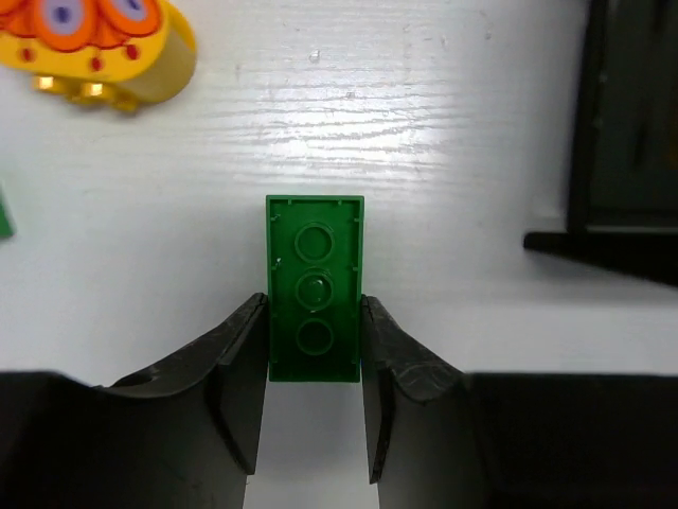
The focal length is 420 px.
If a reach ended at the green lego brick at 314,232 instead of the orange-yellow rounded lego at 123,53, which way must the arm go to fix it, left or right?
left
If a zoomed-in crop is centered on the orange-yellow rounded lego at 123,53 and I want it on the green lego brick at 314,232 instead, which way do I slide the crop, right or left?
right
